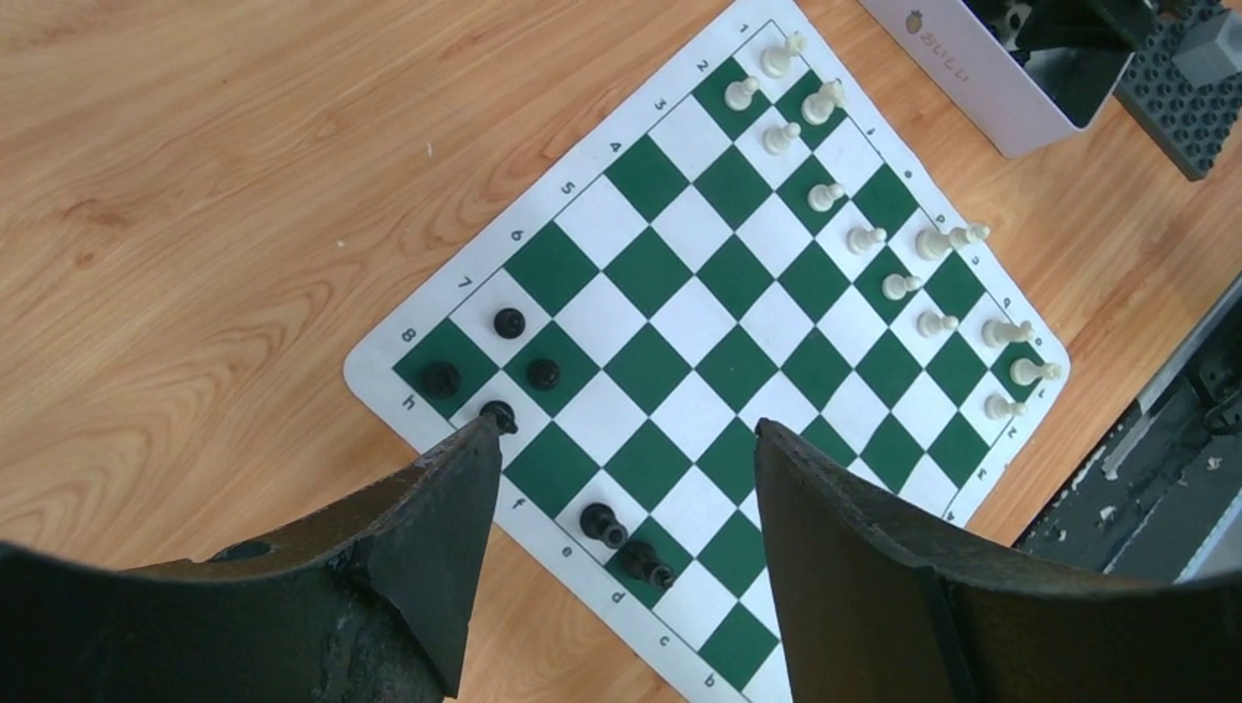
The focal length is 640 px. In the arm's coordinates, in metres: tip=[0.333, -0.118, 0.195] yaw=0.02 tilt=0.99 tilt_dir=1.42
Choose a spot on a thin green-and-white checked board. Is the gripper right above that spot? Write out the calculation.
Thin green-and-white checked board: at (714, 321)
Going straight down, the gripper lands at: (534, 418)
Gap right in the picture ≈ 0.099 m
Gap up in the picture ≈ 0.055 m
Picture right, in the arm's axes = (cos(yaw), sin(yaw)) = (cos(0.02), sin(0.02)) = (1.000, 0.020)
Picture up, in the arm's axes = (-sin(yaw), cos(yaw)) = (-0.020, 1.000)
Move = gap right × picture right + gap up × picture up = 0.099 × (1.000, 0.020) + 0.055 × (-0.020, 1.000) = (0.098, 0.057) m
Target = tip + move = (0.333, -0.118) + (0.098, 0.057) = (0.431, -0.061) m
Distance to move = √(0.098² + 0.057²) = 0.113 m
Lined up (within 0.02 m)? 0.113 ≥ 0.02, so no
